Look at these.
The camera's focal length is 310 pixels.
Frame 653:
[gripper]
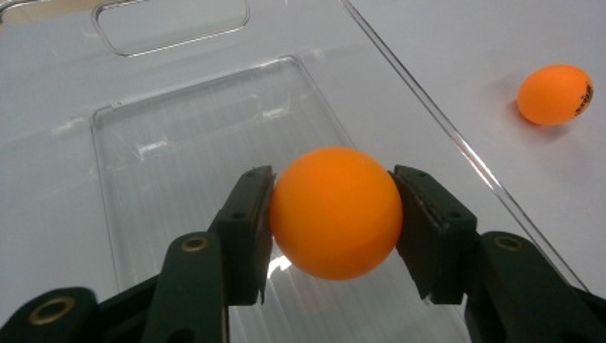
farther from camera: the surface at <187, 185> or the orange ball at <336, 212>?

surface at <187, 185>

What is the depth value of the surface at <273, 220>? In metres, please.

0.089

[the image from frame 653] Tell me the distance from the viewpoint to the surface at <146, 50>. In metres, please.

0.242

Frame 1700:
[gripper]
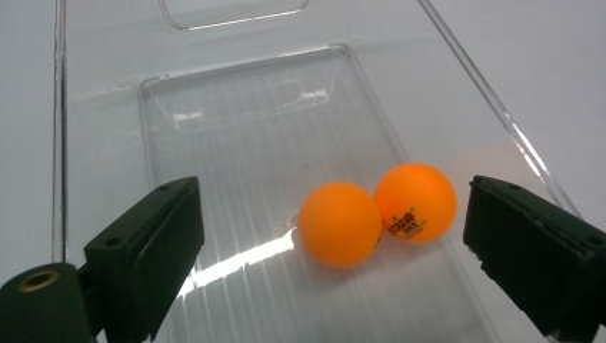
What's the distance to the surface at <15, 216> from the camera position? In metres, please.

0.170

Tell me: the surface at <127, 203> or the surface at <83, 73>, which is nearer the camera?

surface at <127, 203>

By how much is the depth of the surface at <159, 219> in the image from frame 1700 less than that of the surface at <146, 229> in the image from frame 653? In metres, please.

0.104

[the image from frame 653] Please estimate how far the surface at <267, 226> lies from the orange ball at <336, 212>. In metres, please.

0.024

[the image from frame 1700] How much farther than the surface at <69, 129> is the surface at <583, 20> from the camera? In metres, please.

0.071

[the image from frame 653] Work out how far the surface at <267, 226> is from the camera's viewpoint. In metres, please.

0.088

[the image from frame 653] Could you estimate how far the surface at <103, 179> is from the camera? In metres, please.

0.190

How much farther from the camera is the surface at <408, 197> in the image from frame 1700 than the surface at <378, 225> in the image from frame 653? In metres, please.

0.064

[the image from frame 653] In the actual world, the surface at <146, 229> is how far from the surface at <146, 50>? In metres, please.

0.147

